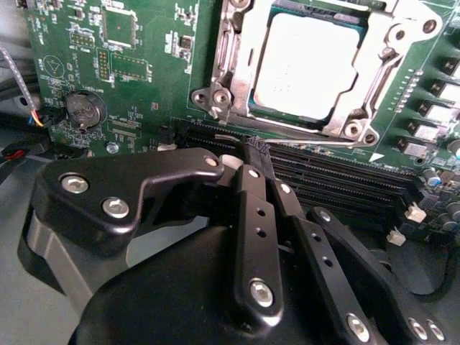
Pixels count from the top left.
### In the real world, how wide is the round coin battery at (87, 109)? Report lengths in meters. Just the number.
0.024

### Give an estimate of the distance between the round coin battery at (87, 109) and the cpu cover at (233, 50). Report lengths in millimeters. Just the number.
92

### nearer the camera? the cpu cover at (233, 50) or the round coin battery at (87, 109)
cpu cover

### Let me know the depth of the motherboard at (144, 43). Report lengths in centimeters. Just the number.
14.3

